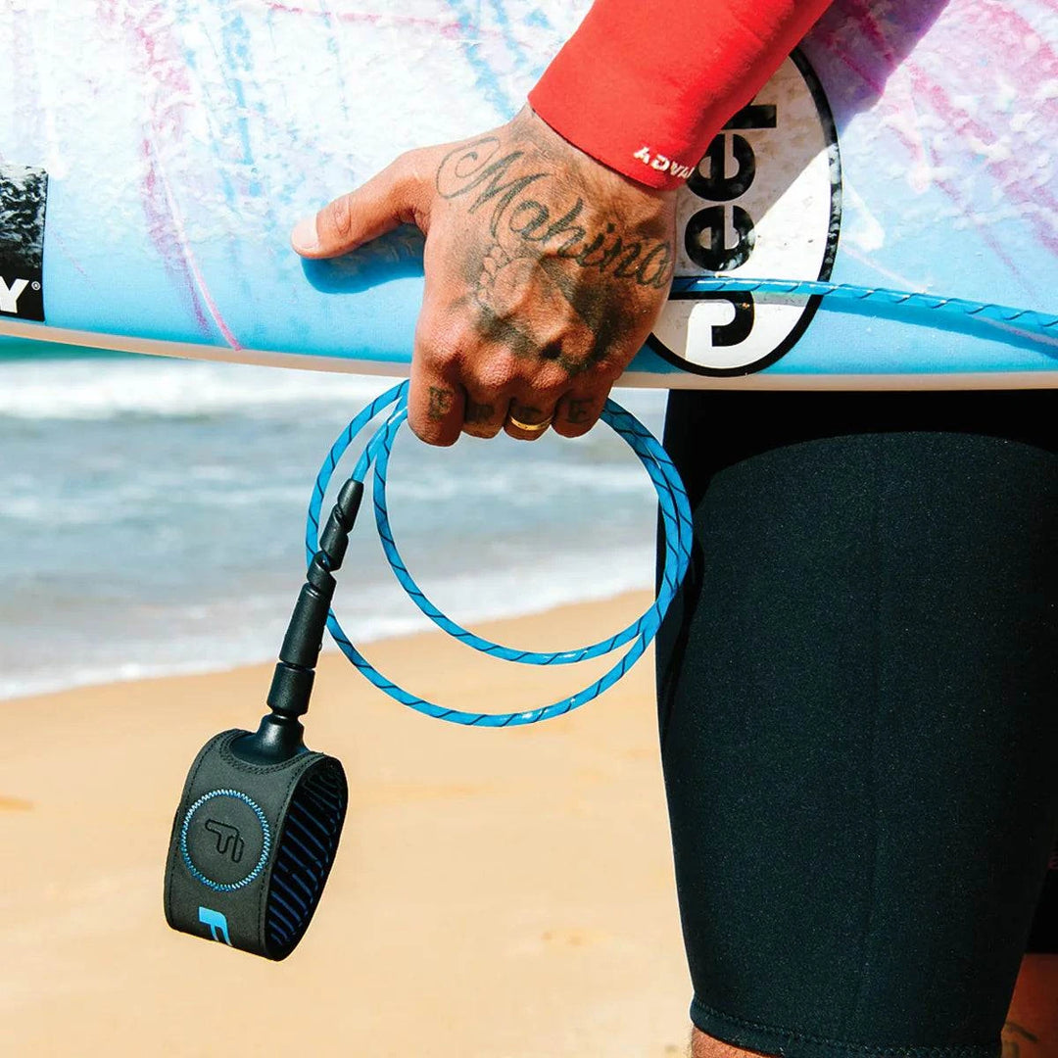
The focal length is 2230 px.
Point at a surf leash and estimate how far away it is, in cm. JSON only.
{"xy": [300, 789], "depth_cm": 104.3}
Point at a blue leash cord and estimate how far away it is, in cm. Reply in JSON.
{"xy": [600, 649], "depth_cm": 115.4}
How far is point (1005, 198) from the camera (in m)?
1.031
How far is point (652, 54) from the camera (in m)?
0.922
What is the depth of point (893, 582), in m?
0.989
